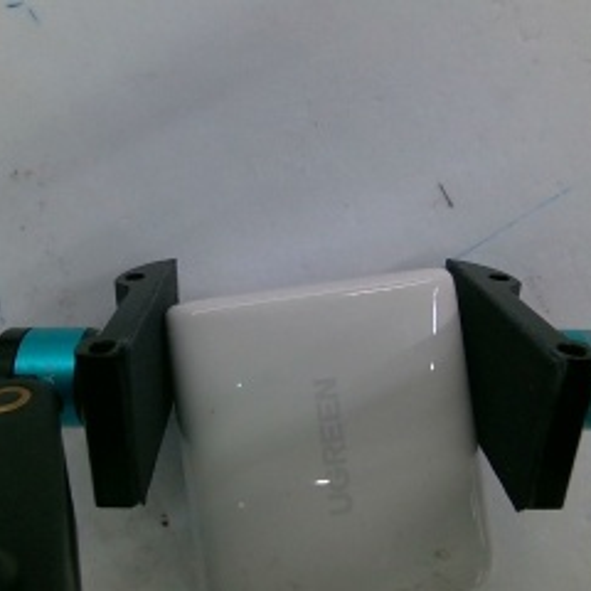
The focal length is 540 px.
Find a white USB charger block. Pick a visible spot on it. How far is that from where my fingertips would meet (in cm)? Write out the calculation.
Where the fingertips would meet: at (309, 330), depth ≈ 11.4 cm
White USB charger block: at (326, 424), depth ≈ 7.9 cm
Ahead = object depth - fingertip depth = 7.9 - 11.4 = -3.5 cm
Right of the fingertips ≈ 0.0 cm
Down from the fingertips ≈ 1.2 cm
Total distance = sqrt(ahead^2 + right^2 + down^2) = sqrt((-3.5)^2 + 0.0^2 + 1.2^2) = 3.7 cm
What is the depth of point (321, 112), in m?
0.110
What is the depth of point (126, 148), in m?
0.110
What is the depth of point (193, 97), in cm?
11.0
